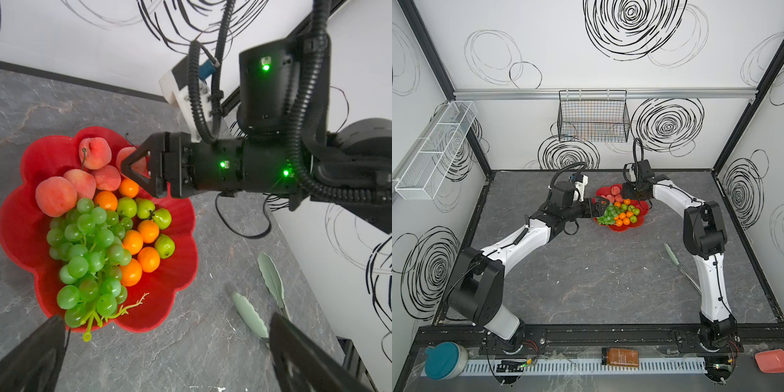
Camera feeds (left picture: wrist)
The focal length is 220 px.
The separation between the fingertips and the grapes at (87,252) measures 15 cm.
